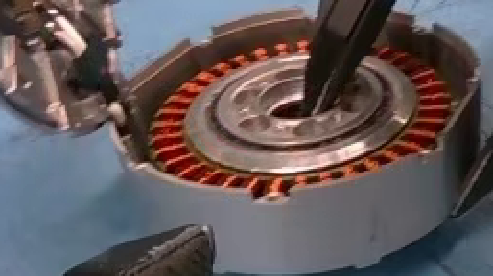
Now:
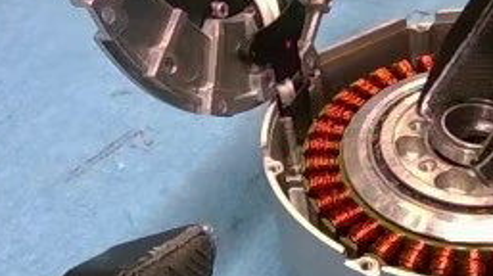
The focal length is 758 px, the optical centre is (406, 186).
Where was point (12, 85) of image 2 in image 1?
out of view
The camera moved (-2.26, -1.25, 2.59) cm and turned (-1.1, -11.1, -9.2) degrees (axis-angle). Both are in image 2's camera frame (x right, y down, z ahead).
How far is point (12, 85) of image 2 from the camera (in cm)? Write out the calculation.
Same point in image 1: out of view, so can't triangulate
Depth by eye ≈ 23.1 cm
